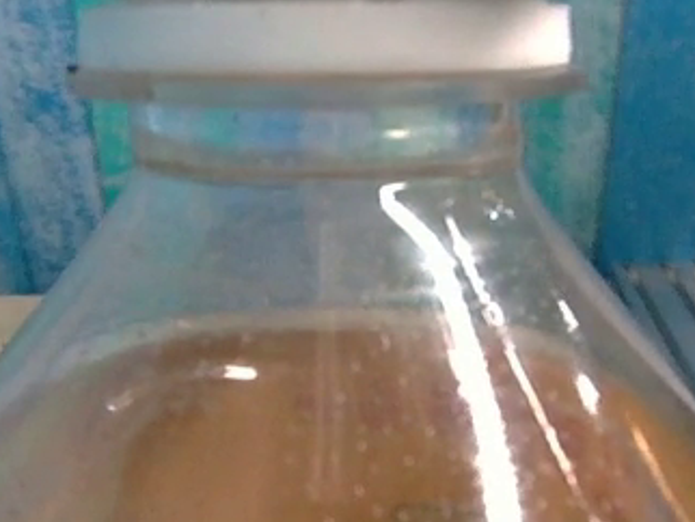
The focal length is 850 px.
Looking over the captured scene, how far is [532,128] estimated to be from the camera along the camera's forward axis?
0.653m

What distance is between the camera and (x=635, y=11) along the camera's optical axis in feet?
2.005

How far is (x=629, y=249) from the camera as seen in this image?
69.7 cm

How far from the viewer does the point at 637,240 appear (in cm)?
69.3

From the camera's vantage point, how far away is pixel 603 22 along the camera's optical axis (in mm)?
616

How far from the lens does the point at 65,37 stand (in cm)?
64.1

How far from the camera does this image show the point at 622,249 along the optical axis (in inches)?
27.43

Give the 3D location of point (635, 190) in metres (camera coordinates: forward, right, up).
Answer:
(0.674, 0.227, 0.055)

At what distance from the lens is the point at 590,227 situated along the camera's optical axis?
27.15 inches
